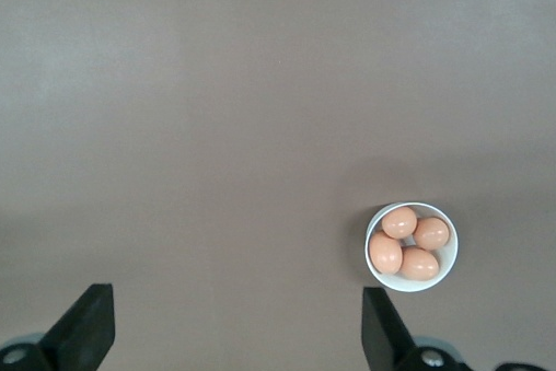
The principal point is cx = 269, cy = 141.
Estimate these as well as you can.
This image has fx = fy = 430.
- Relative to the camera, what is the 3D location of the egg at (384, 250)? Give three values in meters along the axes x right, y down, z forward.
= (0.147, 0.138, 0.540)
